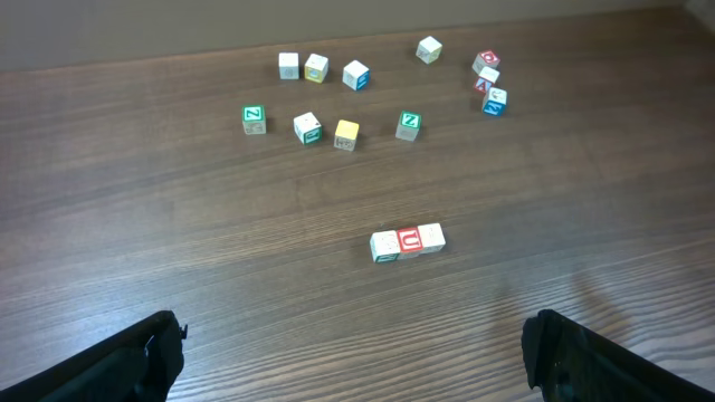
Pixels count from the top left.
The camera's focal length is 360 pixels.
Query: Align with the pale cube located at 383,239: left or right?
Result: Right
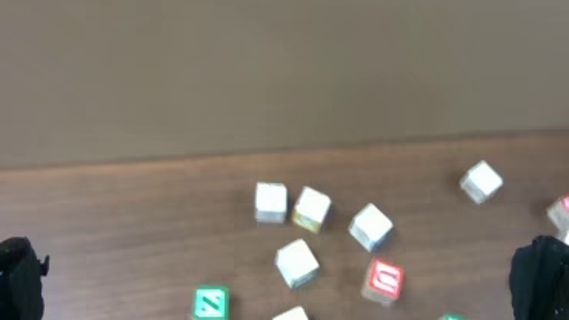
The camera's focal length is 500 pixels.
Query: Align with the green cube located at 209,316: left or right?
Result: Left
